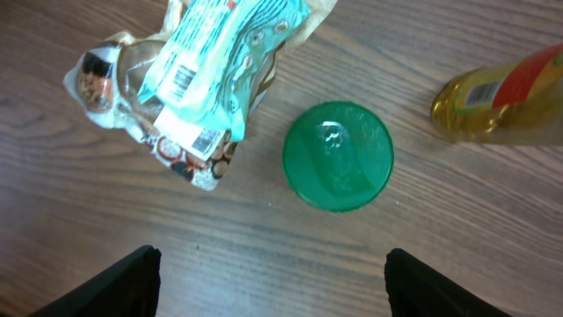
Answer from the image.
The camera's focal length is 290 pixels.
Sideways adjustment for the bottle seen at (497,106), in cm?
right: 12.4 centimetres
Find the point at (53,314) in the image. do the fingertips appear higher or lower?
higher
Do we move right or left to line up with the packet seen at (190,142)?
left
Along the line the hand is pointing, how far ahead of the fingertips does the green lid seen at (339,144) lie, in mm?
80 millimetres
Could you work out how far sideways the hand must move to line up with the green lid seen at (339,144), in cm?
right: 3.4 centimetres
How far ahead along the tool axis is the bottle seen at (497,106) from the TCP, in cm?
8.8 centimetres
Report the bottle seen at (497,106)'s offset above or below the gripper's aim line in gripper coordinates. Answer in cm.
up: 3.1 centimetres
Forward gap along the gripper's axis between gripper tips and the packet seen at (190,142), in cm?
13.6 centimetres
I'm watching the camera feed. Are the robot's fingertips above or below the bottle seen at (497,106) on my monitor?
below
